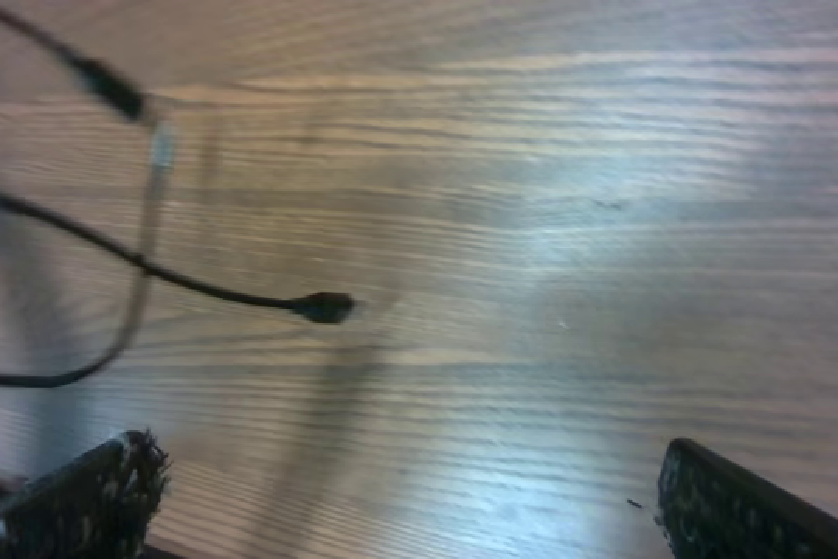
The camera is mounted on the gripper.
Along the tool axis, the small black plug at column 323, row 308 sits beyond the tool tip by 220 millimeters.
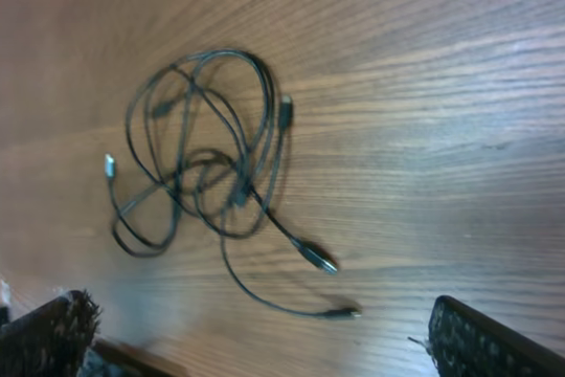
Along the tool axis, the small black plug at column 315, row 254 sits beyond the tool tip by 198 millimeters.
